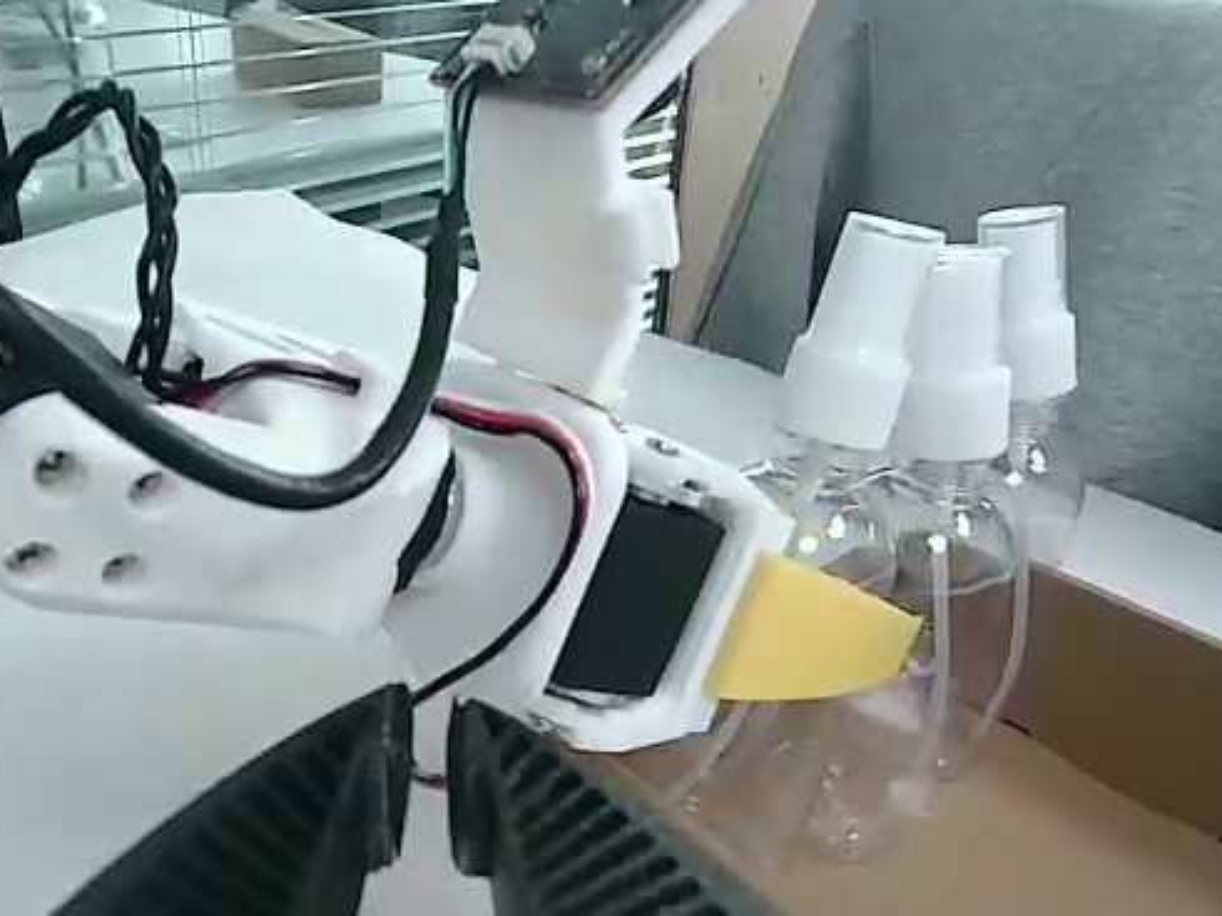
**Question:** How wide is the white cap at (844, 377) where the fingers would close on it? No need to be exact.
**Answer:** 2 centimetres

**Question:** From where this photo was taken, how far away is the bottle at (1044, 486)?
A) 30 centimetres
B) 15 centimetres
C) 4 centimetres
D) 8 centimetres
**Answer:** A

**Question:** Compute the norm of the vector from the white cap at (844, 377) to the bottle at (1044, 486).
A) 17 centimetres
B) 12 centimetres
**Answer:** B

